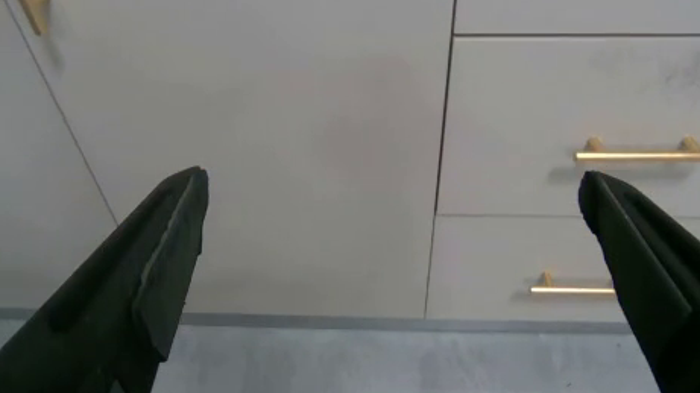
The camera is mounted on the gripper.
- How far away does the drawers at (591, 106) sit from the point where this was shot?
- The depth is 44.8 centimeters.
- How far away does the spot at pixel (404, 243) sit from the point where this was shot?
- The depth is 60.5 centimeters.
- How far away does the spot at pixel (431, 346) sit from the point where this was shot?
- The depth is 73.8 centimeters.
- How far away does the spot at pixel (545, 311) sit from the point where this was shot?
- The depth is 68.8 centimeters.
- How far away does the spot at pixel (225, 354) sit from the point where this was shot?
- The depth is 76.1 centimeters.
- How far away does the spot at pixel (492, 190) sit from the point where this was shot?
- The depth is 52.8 centimeters.
